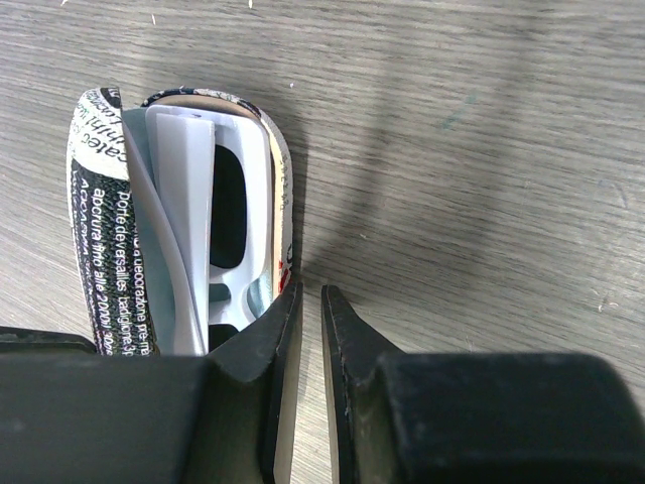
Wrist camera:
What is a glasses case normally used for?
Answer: It is used to store glasses and protect them from scratches and damage.
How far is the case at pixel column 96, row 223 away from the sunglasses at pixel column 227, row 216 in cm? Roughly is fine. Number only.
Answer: 5
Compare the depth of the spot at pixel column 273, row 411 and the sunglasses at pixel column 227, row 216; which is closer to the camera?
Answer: spot at pixel column 273, row 411
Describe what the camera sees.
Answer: An open case with printed lettering on its outside sits on a wood-grain surface, with folded white glasses inside it. Two dark gripper jaws reach in from the bottom of the view. The right side of the surface is mostly empty.
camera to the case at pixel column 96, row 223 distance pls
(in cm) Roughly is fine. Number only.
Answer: 10
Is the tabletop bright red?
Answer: No, the tabletop is grey with a wood-grain look.
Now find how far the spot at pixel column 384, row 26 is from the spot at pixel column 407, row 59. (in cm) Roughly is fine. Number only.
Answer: 1
